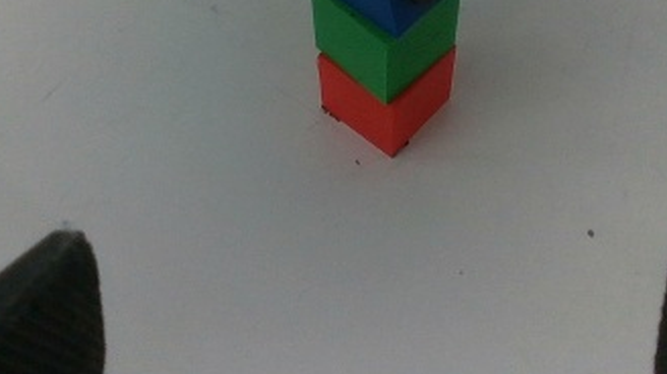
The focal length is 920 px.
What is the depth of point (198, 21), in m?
0.527
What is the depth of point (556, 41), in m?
0.512
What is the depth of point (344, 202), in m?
0.462
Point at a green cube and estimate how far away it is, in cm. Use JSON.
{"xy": [383, 59], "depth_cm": 40.0}
